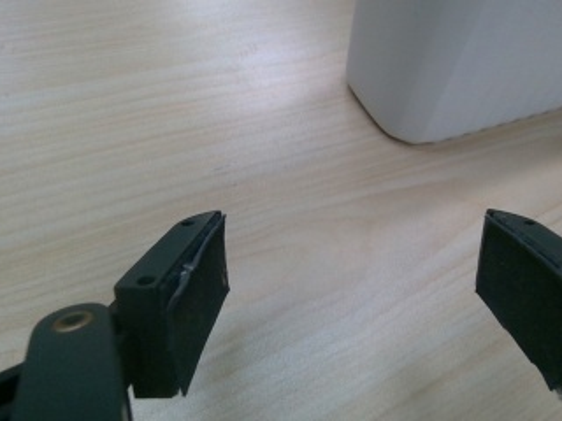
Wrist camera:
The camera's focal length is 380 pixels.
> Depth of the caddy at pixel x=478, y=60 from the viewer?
5.4 inches.
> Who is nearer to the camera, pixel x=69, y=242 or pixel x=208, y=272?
Pixel x=208, y=272.
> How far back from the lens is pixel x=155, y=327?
2.7 inches.
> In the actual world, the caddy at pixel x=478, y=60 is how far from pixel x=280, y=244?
4.0 inches.
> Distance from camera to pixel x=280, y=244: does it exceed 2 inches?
Yes.
